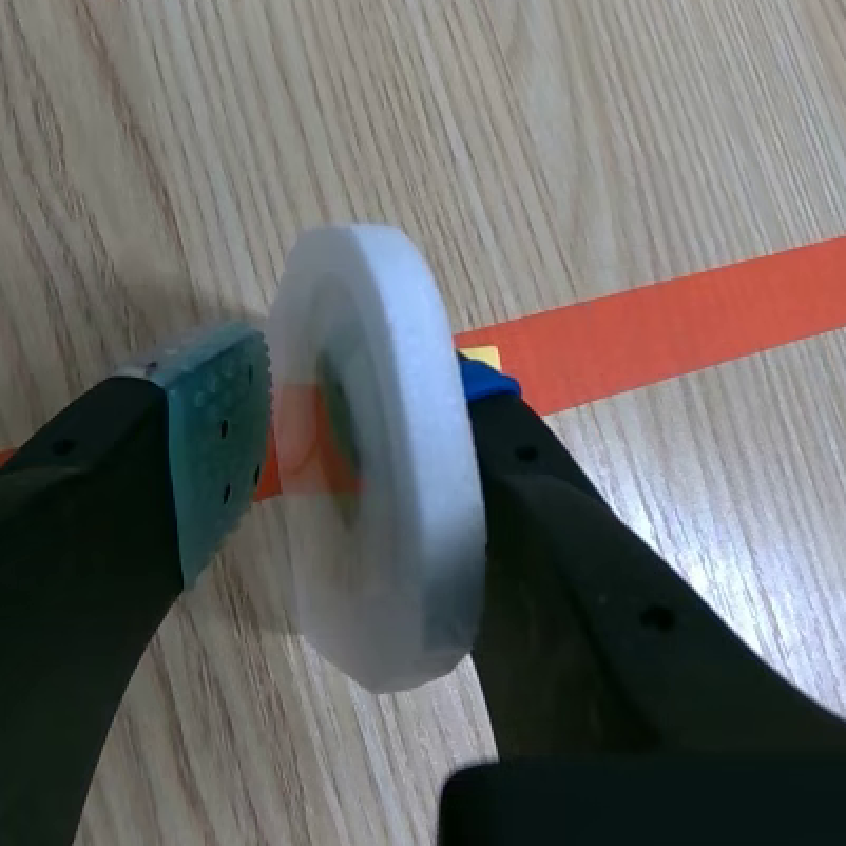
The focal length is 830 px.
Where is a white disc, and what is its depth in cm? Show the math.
Location: (380, 467)
Edge pixels: (348, 227), (406, 687)
Size in the image = √((406 - 348)² + (687 - 227)²) = 464 px
Physical size ≈ 4.9 cm
Depth = focal length · physical size / size in the image = 830 · 4.9 / 464 = 8.8 cm
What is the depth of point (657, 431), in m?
0.171
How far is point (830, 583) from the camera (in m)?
0.175
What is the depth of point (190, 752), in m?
0.138
